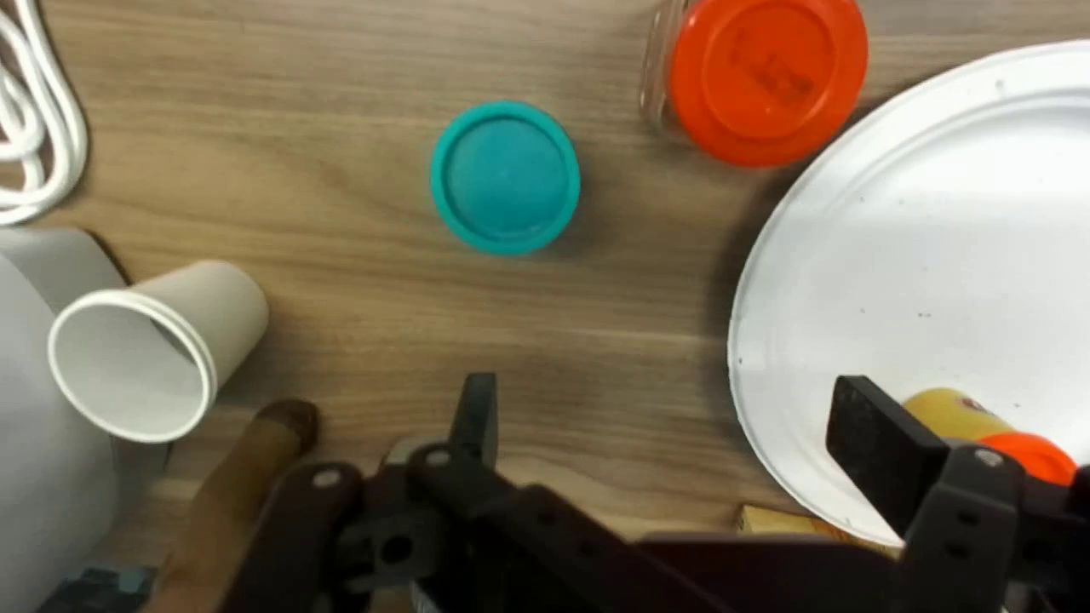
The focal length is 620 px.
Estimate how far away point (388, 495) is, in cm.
11.2
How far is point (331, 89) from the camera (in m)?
0.254
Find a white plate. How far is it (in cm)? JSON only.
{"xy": [920, 213], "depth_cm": 25.3}
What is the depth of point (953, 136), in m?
0.239
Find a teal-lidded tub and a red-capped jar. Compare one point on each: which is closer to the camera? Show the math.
Teal-lidded tub: at (505, 177), depth ≈ 21.1 cm
Red-capped jar: at (769, 78), depth ≈ 14.1 cm
Compare the depths: 14.1 < 21.1
Closer to the camera: red-capped jar
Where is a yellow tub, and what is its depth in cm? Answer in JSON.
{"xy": [958, 413], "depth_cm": 25.9}
